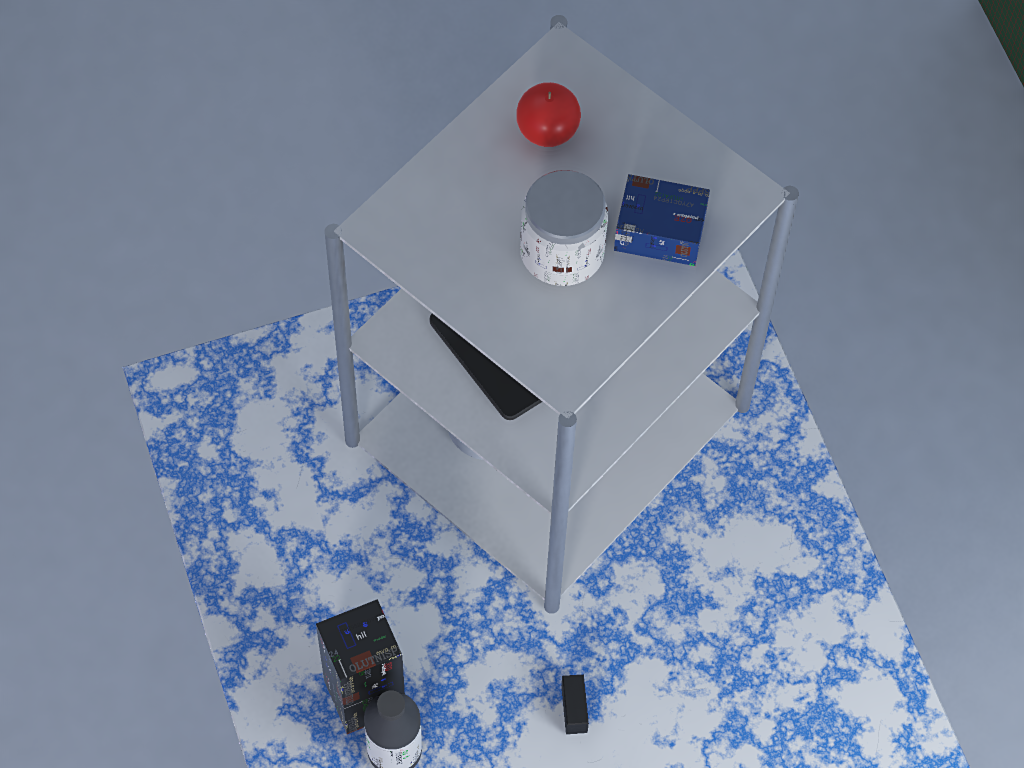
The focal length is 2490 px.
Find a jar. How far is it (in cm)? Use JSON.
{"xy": [563, 228], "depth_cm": 244.9}
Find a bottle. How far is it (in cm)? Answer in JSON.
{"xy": [393, 731], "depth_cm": 270.6}
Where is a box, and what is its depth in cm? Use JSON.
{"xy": [359, 661], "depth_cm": 268.1}
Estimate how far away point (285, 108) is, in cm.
395.0
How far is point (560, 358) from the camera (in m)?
2.493
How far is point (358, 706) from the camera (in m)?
2.769
